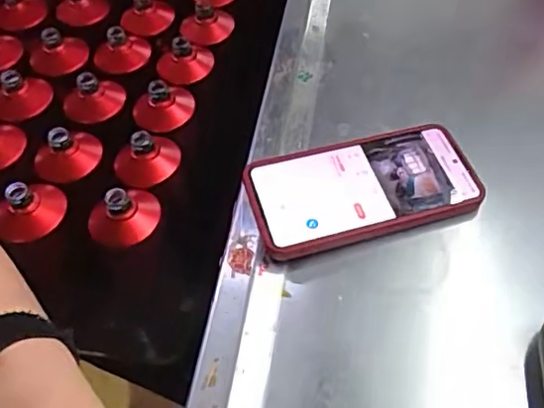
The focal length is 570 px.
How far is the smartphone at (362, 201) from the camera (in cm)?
41.9
